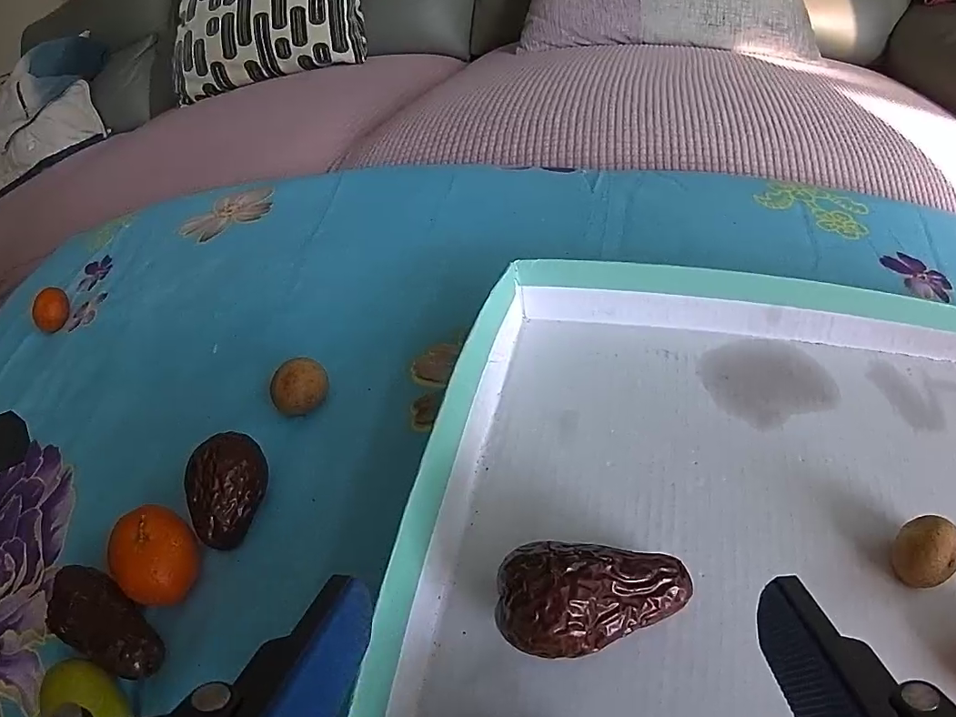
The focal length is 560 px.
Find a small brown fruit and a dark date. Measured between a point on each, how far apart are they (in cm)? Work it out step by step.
Small brown fruit: pixel (929, 544), depth ≈ 14.9 cm
Dark date: pixel (565, 597), depth ≈ 13.9 cm
Gap across the image ≈ 11.8 cm
Depth gap = 14.9 − 13.9 = 1.0 cm
Total distance = √(gap across the image² + depth gap²) = √(11.8² + 1.0²) = 11.8 cm
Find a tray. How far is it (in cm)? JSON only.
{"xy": [752, 429], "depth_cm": 20.6}
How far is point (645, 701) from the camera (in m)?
0.147
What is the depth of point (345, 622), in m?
0.094
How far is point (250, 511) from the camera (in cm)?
18.9
